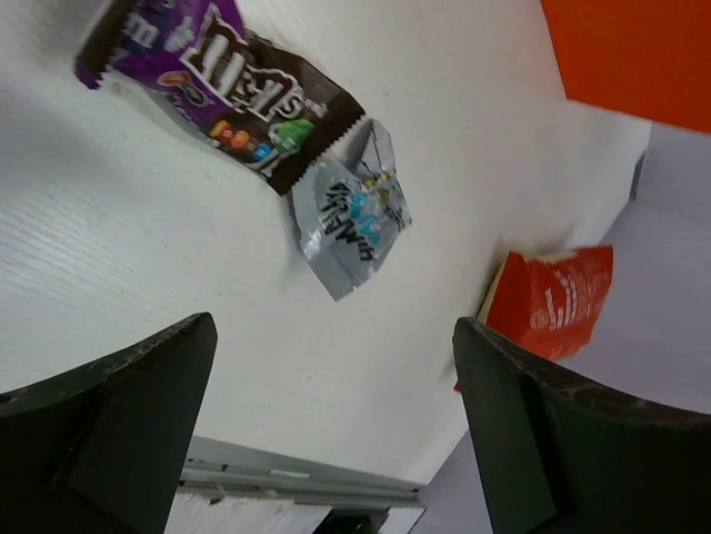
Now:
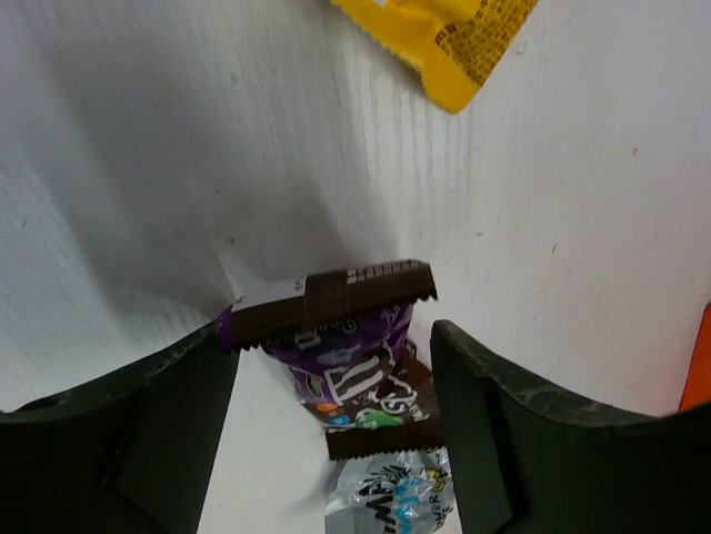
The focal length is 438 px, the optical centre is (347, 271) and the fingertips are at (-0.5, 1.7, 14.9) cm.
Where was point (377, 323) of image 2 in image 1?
out of view
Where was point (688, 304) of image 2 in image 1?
out of view
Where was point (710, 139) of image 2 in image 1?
out of view
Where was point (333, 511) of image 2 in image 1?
[313, 253]
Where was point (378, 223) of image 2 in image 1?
out of view
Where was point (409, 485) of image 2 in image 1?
[358, 202]
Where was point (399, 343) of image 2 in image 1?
[233, 17]
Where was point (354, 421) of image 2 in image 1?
[273, 145]
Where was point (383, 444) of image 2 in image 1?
[311, 153]
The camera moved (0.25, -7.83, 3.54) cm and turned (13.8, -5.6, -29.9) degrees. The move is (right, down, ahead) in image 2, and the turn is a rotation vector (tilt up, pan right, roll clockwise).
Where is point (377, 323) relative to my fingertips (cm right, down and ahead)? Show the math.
Same point in image 1: out of view, so can't triangulate
Depth by eye ≈ 11.9 cm
Right of the camera = (x - centre x) · depth / focal length = (377 - 347) · 11.9 / 438 = 0.8 cm
Down from the camera = (y - centre y) · depth / focal length = (323 - 271) · 11.9 / 438 = 1.4 cm
From the fingertips = (right, down, depth) - fingertips = (0.8, 1.4, 11.9) - (-0.5, 1.7, 14.9) = (1.3, -0.3, -3.0) cm
Between the fingers? no
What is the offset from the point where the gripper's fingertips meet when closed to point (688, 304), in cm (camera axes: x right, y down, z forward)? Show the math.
Same point in image 1: out of view, so can't triangulate
Depth by eye ≈ 25.9 cm
Right of the camera ≈ 20.5 cm
Down from the camera ≈ 2.0 cm
From the fingertips = (right, down, depth) - fingertips = (20.5, 2.0, 25.9) - (-0.5, 1.7, 14.9) = (21.0, 0.3, 11.0) cm
Between the fingers? no
